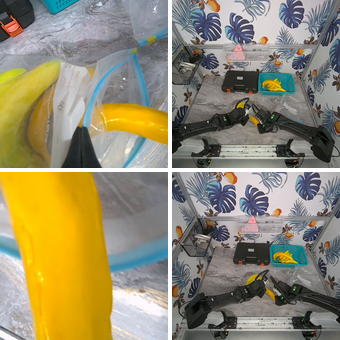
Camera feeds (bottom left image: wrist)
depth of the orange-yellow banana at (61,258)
The camera is separated from the orange-yellow banana at (61,258) by 5.7 centimeters.
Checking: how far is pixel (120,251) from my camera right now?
Pixel (120,251) sits 14.3 centimeters from the camera.
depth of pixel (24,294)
The distance between the camera and pixel (24,294) comes out to 17.4 centimeters.
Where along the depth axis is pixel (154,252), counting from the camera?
The camera sees pixel (154,252) at a depth of 13.7 centimeters.
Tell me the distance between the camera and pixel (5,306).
As far as I can tell, pixel (5,306) is 18.4 centimeters from the camera.
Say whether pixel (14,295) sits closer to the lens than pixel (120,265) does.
no
